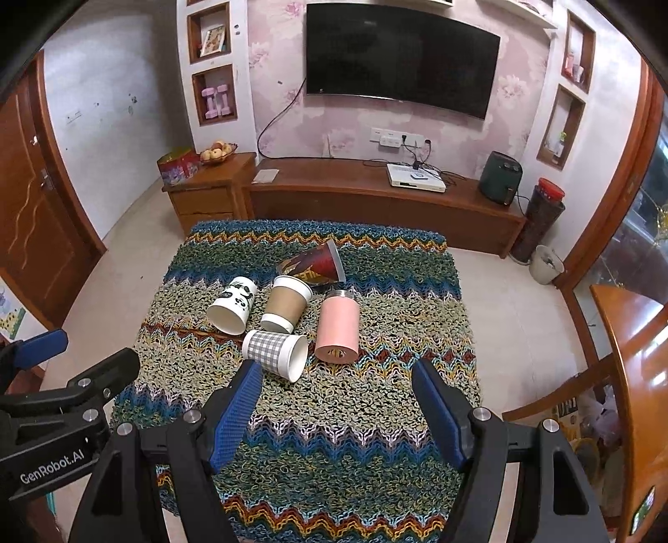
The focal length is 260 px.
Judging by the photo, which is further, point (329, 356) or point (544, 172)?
point (544, 172)

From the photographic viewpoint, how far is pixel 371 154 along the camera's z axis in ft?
4.871

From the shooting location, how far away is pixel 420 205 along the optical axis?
1319 mm

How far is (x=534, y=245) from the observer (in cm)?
138.2

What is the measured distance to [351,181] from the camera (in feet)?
4.382

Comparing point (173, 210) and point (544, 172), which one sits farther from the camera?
point (173, 210)

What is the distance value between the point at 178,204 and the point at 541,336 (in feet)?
7.529

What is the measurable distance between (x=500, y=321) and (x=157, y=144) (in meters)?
3.317

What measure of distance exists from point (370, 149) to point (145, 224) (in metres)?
1.903

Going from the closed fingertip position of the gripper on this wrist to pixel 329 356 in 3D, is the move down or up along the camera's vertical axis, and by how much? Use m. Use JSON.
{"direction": "down", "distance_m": 0.058}

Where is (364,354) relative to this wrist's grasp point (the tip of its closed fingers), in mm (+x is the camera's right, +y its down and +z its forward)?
(42, 60, 282)

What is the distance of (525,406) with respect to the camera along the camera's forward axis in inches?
30.92

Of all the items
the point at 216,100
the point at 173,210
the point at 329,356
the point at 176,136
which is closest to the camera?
the point at 329,356

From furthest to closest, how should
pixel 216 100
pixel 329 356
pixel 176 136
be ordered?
pixel 176 136 > pixel 216 100 > pixel 329 356

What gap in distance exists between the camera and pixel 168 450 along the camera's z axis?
0.056 m

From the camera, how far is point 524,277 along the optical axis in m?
1.438

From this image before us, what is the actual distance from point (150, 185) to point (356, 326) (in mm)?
2800

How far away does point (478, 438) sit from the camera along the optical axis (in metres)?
0.065

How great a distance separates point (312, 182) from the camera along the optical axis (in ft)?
4.329

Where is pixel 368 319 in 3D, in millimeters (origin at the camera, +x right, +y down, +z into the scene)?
(54, 44, 452)

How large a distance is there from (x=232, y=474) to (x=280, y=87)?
67.83 inches

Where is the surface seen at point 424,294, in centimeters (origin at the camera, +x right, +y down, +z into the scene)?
(17.1, 0.0, 48.9)

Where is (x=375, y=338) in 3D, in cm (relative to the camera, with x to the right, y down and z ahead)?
(6.3, 7.5, 43.2)

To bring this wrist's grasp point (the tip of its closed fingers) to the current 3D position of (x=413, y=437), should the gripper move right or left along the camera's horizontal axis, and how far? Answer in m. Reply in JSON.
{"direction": "right", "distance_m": 0.110}

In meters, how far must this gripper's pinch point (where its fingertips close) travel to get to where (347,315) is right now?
0.258

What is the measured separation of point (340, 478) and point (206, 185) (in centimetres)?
141.0

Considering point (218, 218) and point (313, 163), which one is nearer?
point (218, 218)
